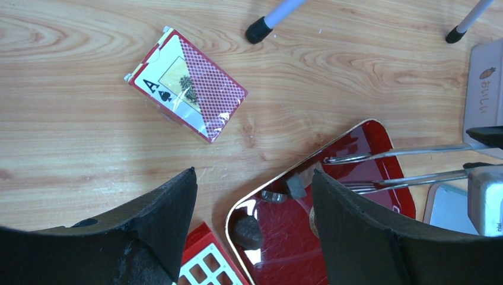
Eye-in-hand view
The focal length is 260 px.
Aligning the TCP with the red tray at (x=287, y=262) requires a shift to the right.
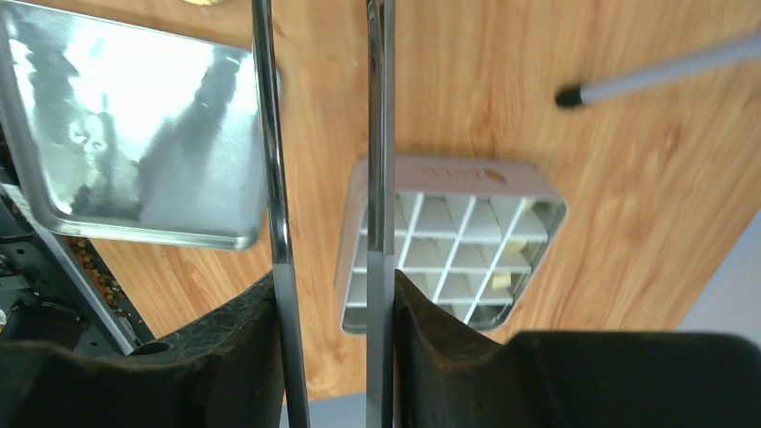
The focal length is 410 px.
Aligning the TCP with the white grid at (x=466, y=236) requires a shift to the right.
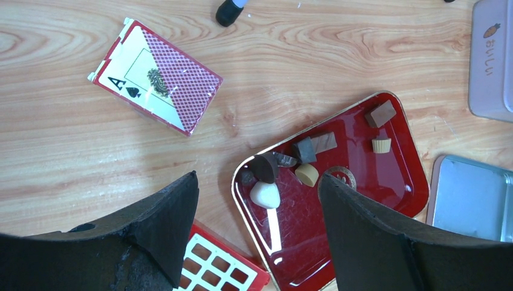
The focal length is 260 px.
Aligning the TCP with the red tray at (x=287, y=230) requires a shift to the right.
